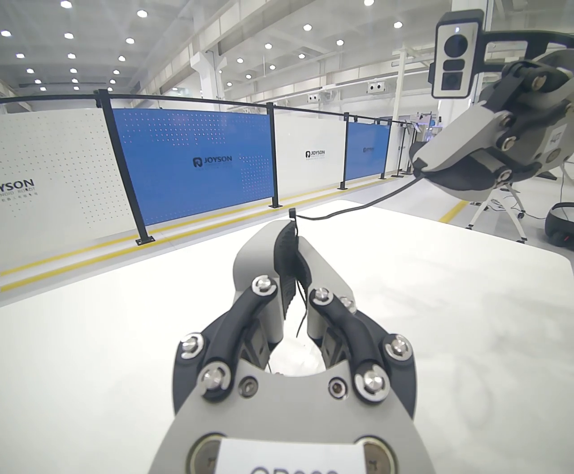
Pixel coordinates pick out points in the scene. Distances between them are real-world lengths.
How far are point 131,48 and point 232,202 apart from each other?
4.655 metres

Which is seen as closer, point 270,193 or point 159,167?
point 159,167

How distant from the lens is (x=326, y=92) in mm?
5045

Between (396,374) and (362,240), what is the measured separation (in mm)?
436

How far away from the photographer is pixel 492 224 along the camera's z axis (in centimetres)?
186.2

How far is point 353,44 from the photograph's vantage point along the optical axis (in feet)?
15.054

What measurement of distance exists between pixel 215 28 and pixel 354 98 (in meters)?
3.339

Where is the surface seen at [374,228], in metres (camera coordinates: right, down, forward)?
(0.206, -0.021, 0.534)

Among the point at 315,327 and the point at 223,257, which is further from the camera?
the point at 223,257

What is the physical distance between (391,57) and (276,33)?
8.520 feet

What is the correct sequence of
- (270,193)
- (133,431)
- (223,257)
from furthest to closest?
(270,193) → (223,257) → (133,431)

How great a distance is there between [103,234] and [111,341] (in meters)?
1.997

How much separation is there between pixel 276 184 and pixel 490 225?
223.4 cm

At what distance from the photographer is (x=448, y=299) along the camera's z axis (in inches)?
11.82

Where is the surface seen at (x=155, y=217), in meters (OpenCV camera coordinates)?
(-1.245, -0.178, 1.923)

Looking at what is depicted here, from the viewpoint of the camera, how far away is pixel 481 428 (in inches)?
6.06

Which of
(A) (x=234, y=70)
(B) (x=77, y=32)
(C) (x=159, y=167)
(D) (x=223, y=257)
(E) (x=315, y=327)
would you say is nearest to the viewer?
(E) (x=315, y=327)

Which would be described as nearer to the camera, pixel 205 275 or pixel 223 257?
pixel 205 275

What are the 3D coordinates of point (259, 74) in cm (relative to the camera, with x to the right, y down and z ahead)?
(-82.9, -423.3, 541.8)

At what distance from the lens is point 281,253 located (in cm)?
11.0

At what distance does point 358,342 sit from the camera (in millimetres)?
68

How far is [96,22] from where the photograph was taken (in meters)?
3.054

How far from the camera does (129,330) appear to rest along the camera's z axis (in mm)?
256
